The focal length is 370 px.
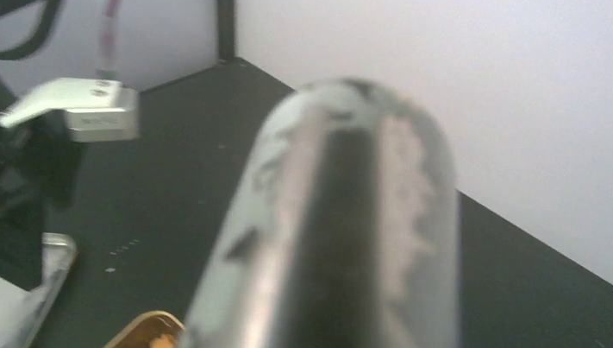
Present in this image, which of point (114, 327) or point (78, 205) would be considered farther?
point (78, 205)

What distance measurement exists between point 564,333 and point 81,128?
484 mm

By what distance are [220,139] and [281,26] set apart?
0.244m

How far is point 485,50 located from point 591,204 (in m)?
0.219

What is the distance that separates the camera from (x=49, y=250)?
38.5 cm

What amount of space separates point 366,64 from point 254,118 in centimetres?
19.5

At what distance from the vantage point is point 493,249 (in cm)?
46.0

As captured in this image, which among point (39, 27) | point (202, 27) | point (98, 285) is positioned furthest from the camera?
point (202, 27)

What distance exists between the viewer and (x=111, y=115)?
239mm

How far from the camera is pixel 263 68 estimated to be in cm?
73.4

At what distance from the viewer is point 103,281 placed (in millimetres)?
374

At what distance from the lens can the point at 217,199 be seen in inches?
18.51

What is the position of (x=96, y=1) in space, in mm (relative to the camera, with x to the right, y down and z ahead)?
(-320, -262, 558)

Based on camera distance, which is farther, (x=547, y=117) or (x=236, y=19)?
(x=236, y=19)

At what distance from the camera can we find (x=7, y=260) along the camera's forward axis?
0.764 feet

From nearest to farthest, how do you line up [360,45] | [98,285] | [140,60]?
[98,285] → [360,45] → [140,60]

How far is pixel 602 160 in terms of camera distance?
40.8cm

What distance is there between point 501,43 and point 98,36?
1.915ft

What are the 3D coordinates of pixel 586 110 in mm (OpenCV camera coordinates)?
(301, -68, 397)

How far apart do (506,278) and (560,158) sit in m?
0.155

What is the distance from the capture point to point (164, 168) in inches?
19.65

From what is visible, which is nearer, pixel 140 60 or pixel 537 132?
pixel 537 132

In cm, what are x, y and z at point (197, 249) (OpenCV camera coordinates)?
(-12.1, 8.4, 41.4)
